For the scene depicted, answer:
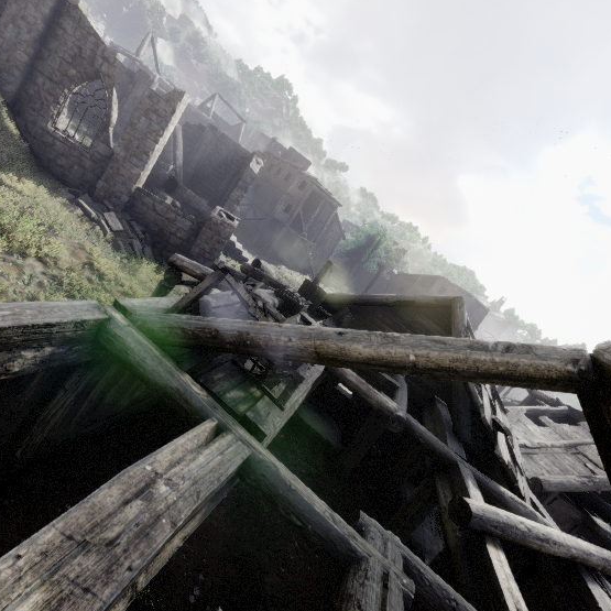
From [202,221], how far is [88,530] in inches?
611

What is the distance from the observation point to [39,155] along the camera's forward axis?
14278 millimetres

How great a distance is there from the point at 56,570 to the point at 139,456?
236 inches

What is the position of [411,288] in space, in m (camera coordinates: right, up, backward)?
(14.33, 2.34, -48.73)

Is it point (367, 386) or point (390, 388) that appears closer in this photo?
point (367, 386)

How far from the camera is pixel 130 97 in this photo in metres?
25.3

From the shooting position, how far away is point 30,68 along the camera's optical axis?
518 inches

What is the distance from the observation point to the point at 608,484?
46.3 feet

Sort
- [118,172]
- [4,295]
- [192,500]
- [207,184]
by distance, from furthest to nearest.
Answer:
[207,184], [118,172], [4,295], [192,500]

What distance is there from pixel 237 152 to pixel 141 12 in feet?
195

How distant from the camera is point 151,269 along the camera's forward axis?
14.1 m

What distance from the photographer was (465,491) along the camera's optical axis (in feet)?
23.9

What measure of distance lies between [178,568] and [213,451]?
4.20 meters

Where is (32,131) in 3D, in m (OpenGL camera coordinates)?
(-11.40, 7.27, -13.92)

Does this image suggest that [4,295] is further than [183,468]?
Yes

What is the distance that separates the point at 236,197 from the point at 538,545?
2144 centimetres

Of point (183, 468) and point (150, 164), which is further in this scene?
point (150, 164)

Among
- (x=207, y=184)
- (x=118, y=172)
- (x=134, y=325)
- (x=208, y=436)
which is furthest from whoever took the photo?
(x=207, y=184)

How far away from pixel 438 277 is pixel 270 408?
153 feet

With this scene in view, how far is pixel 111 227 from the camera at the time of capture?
14046mm

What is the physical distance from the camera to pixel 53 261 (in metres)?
10.1

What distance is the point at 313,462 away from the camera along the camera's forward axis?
10.9 m

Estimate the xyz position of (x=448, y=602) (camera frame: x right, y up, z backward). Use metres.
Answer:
(1.56, -3.25, -4.06)
